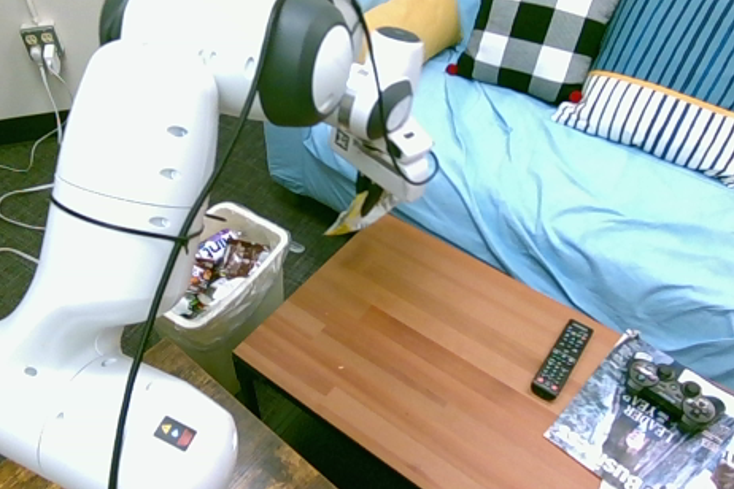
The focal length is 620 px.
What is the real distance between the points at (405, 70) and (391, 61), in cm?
2.6
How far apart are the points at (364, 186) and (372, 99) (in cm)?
26.3
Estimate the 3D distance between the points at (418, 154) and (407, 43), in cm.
17.0
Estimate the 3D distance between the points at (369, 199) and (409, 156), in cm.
16.0
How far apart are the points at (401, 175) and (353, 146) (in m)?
0.110
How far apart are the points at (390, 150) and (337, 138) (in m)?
0.144
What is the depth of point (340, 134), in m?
1.068
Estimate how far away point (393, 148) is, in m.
0.961
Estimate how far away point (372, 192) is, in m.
1.076
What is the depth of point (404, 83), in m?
0.868
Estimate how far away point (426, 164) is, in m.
0.986
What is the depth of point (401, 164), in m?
0.970
